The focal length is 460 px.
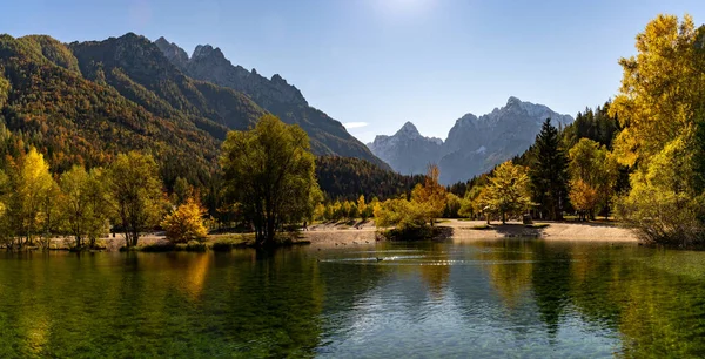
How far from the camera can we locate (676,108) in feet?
173

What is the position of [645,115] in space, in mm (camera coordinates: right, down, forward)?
(34571, -7552, 54094)

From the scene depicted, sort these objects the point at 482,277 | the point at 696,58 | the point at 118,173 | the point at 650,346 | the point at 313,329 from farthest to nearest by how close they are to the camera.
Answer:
1. the point at 118,173
2. the point at 696,58
3. the point at 482,277
4. the point at 313,329
5. the point at 650,346

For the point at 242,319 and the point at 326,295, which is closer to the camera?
the point at 242,319

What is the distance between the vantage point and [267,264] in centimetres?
5125

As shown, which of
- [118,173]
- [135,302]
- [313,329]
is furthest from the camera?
[118,173]

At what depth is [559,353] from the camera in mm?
16953

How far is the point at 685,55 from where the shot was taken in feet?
168

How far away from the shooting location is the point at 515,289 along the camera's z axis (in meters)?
31.1

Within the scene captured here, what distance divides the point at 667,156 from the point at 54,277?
64478 millimetres

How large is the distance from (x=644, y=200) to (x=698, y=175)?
5794mm

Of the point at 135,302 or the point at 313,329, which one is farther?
the point at 135,302

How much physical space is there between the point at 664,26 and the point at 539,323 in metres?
47.1

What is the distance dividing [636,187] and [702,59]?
15.7 meters

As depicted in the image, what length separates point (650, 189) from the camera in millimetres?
52688

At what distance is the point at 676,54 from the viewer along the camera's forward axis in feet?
170

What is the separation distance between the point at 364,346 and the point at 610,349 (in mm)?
9305

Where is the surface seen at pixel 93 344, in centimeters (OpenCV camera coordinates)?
(-1091, 695, 1931)

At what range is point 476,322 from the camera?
2234 centimetres

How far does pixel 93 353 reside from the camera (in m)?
18.0

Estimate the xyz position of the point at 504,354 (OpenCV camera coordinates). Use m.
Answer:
(5.63, 6.50, 16.98)

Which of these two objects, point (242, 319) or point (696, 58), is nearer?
point (242, 319)

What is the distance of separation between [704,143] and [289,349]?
53.4 m
